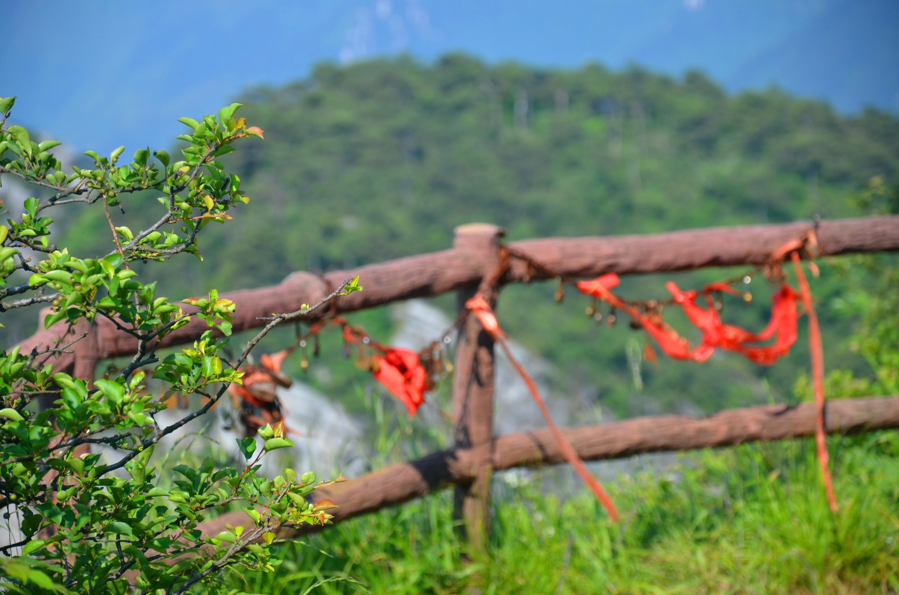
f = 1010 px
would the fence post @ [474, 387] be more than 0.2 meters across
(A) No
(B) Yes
(A)
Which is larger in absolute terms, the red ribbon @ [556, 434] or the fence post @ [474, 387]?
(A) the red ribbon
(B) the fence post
(B)
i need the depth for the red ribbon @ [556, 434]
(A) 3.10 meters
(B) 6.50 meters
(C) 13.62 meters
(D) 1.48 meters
(A)
